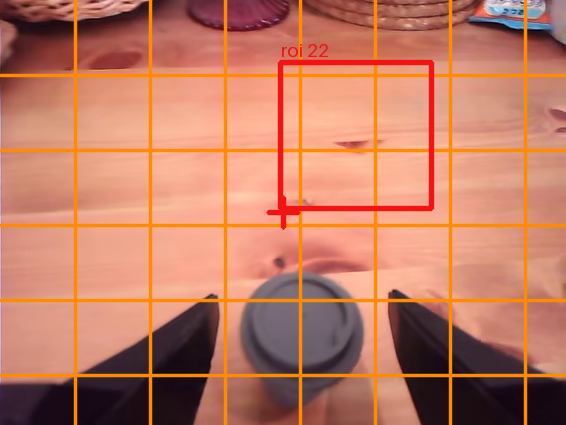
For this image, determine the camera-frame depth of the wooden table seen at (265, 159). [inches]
9.1 inches

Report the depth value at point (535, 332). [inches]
6.2 inches

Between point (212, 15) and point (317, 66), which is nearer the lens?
point (317, 66)

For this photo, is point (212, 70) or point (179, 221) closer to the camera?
point (179, 221)

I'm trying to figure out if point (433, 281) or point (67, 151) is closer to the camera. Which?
point (433, 281)

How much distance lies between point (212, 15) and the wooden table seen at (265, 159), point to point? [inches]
8.1 inches

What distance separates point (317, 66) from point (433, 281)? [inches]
8.0 inches

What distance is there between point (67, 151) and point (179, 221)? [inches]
3.6 inches

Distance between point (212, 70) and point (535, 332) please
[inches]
10.4 inches

